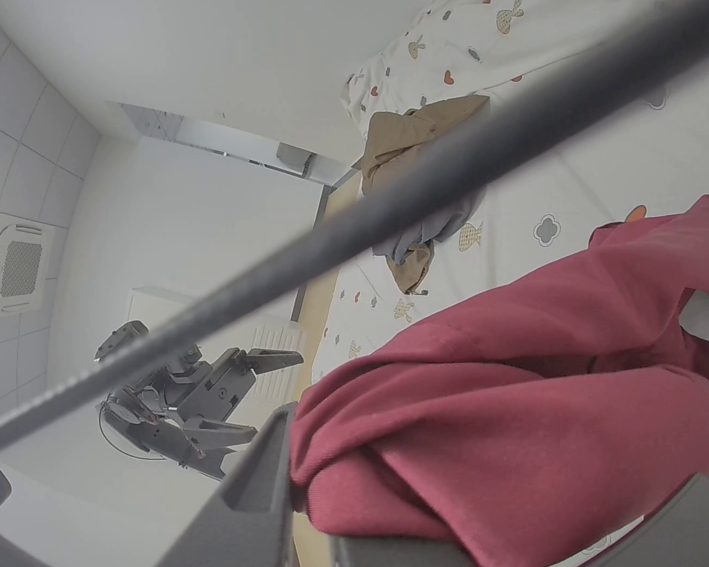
Can you see whether the spot at pixel (177,28) or the spot at pixel (104,91) is farther from the camera?
Answer: the spot at pixel (104,91)
Can you see whether the spot at pixel (391,68) or the spot at pixel (217,188) is farther from the camera?
Answer: the spot at pixel (217,188)
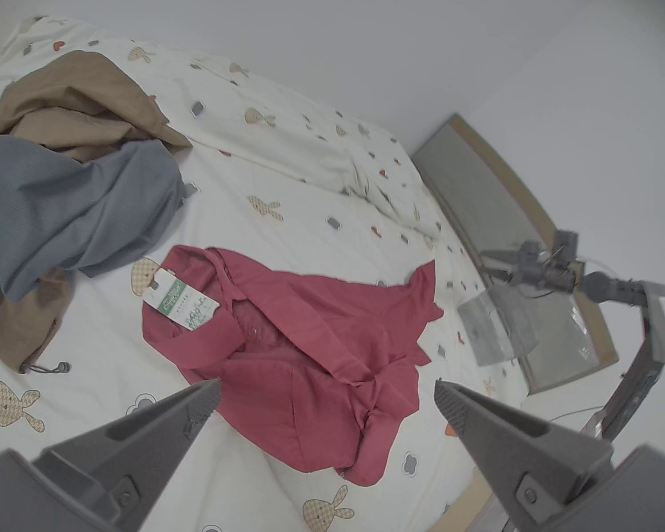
Can you see whether the spot at pixel (302,108) or the spot at pixel (410,289) is farther from the camera?
Answer: the spot at pixel (302,108)
Can you see whether the spot at pixel (158,303) or the spot at pixel (173,339) is farther from the camera?
Answer: the spot at pixel (158,303)
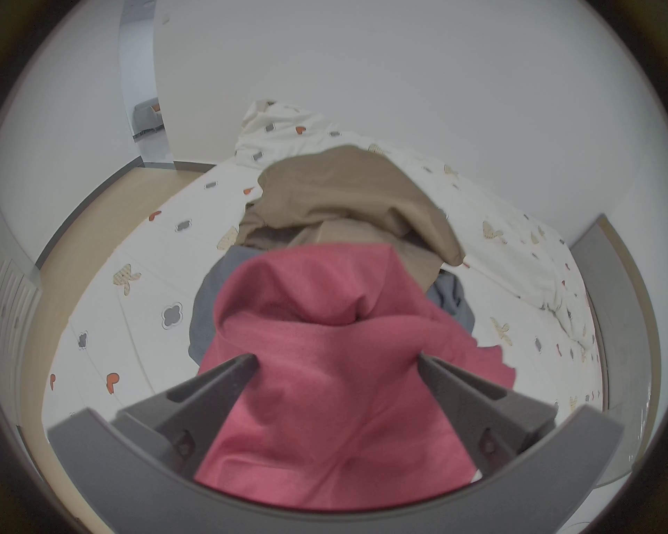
Can you see whether the spot at pixel (224,166) or the spot at pixel (205,302) is farther from the camera?
Answer: the spot at pixel (224,166)
Can you see whether the spot at pixel (230,221) or the spot at pixel (464,124) is farther from the camera?
Answer: the spot at pixel (464,124)
